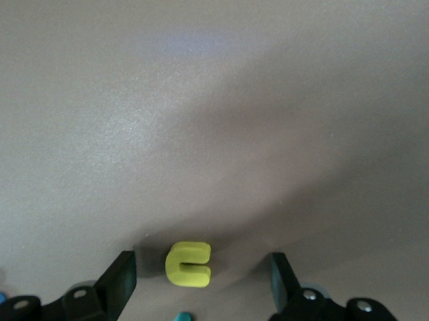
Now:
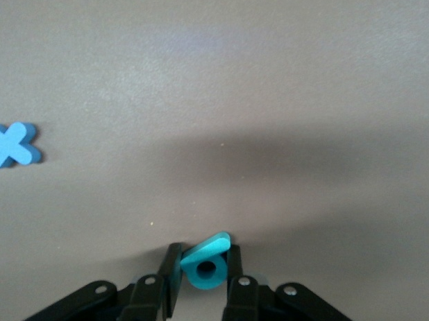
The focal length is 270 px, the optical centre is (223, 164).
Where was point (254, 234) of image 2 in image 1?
[212, 306]
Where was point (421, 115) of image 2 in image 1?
[328, 138]
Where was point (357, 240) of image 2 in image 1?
[316, 280]
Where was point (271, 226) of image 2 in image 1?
[224, 294]
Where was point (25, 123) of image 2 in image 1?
out of view
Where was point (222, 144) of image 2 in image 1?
[146, 236]
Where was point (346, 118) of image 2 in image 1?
[251, 170]
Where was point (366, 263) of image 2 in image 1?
[337, 299]
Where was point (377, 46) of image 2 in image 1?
[252, 90]
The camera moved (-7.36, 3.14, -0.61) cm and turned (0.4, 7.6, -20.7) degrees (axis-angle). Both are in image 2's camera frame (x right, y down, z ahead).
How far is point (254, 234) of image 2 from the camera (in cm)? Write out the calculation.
In image 1: (212, 306)
Lens distortion: small
Corrected for the turn = (212, 306) rotated by (-0.4, -7.6, 20.7) degrees = (125, 292)
Parallax in x = 125 - 254 = -129 px
Pixels from centre = 125 - 223 = -98 px
Depth = (focal length * move right - pixels from centre * move ahead) / parallax = (270 * (-7.36) - (-98) * (-0.61)) / (-129) = (-1987.2 - 59.78) / (-129) = -2046.98 / (-129) = 15.9 cm
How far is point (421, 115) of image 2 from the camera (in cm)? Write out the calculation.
In image 1: (328, 138)
Lens distortion: small
Corrected for the turn = (328, 138) rotated by (-0.4, -7.6, 20.7) degrees = (291, 172)
Parallax in x = 291 - 421 = -130 px
Pixels from centre = 291 - 223 = 68 px
Depth = (focal length * move right - pixels from centre * move ahead) / parallax = (270 * (-7.36) - 68 * (-0.61)) / (-130) = (-1987.2 - (-41.48)) / (-130) = -1945.72 / (-130) = 15.0 cm
